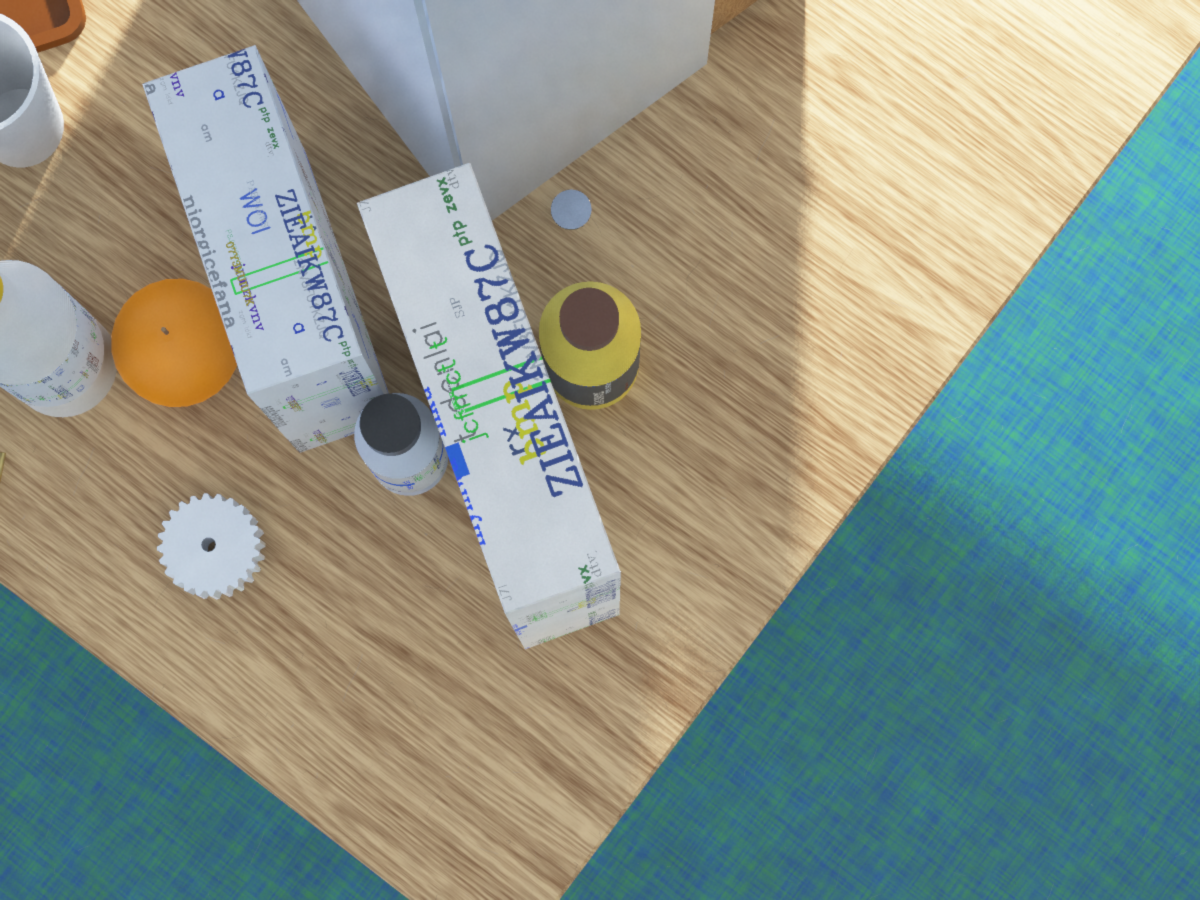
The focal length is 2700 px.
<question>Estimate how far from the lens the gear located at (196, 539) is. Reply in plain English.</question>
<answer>The camera's distance to the gear located at (196, 539) comes out to 1.45 metres.</answer>
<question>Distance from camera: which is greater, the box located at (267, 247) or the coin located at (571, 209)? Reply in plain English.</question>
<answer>Comparing the coin located at (571, 209) and the box located at (267, 247), the more distant object is the coin.</answer>
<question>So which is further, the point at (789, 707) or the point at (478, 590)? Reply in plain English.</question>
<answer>Between the point at (789, 707) and the point at (478, 590), the more distant from the lens is the point at (789, 707).</answer>
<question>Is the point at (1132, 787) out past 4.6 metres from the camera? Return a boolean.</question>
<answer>false</answer>
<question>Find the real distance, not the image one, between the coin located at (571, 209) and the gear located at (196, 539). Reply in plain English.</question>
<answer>Between the coin located at (571, 209) and the gear located at (196, 539), the distance is 0.27 metres.</answer>
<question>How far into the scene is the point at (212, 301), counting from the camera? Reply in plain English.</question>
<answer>The camera is separated from the point at (212, 301) by 1.44 metres.</answer>
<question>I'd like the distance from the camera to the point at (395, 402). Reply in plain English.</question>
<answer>The point at (395, 402) is at a depth of 1.35 metres.</answer>
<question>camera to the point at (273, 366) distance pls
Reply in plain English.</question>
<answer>The camera's distance to the point at (273, 366) comes out to 1.27 metres.</answer>
